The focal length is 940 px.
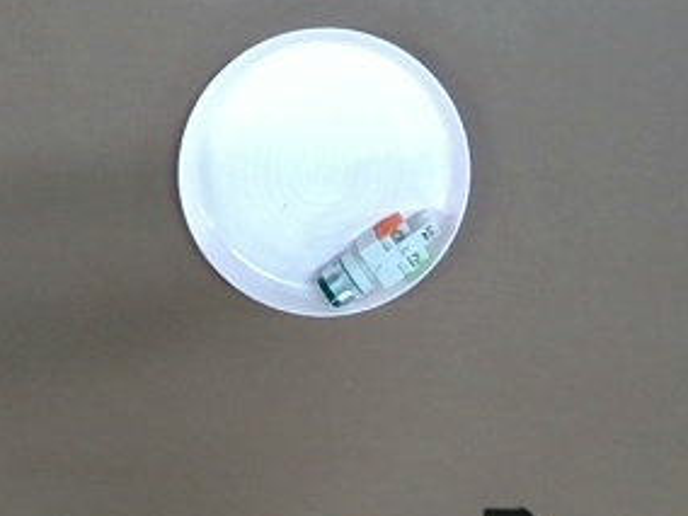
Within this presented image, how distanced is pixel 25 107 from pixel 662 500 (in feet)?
1.665

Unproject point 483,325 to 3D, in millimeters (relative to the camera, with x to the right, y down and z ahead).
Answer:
(92, 44, 640)

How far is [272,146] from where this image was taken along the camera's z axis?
0.601 m

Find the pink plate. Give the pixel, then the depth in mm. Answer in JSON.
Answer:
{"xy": [289, 148], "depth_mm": 602}

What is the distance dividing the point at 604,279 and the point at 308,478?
24.1 cm

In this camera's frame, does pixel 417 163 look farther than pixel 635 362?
No

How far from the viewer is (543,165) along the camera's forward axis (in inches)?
24.29

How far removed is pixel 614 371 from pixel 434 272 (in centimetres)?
14.1

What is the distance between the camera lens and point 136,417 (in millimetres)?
642

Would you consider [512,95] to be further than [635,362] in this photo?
No

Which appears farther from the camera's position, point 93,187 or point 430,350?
point 430,350

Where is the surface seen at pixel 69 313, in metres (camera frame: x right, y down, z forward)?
(-0.185, 0.037, 0.622)

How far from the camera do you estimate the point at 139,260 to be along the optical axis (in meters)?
0.616

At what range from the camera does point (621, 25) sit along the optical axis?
598 mm

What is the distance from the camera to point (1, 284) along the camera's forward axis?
61.5cm

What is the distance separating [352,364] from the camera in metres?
0.642

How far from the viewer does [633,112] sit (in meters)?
0.612
